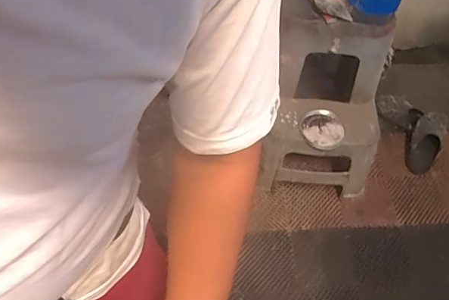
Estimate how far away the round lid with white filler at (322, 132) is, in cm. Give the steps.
Edges: (300, 130), (344, 130)
Real size ≈ 14.8 cm
Size in the image = 344 - 300 = 44 px
Focal length ≈ 420 px
Distance from the camera = focal length × real size / size in the image = 420 × 14.8 / 44 = 141.3 cm
